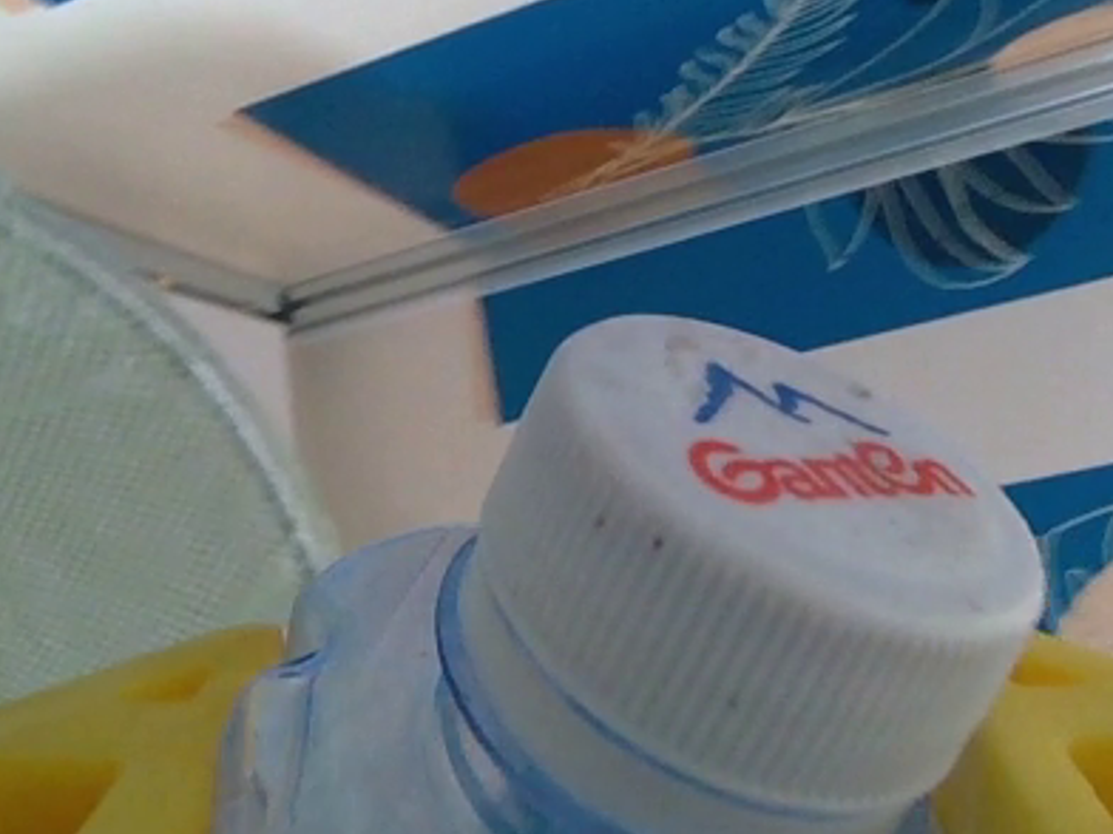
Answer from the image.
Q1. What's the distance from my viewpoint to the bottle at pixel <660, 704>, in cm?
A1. 6.2 cm

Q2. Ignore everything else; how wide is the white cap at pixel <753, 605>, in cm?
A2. 3.3 cm

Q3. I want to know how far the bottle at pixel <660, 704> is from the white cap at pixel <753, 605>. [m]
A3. 0.008 m

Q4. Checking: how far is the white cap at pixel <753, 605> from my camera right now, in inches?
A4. 2.4 in

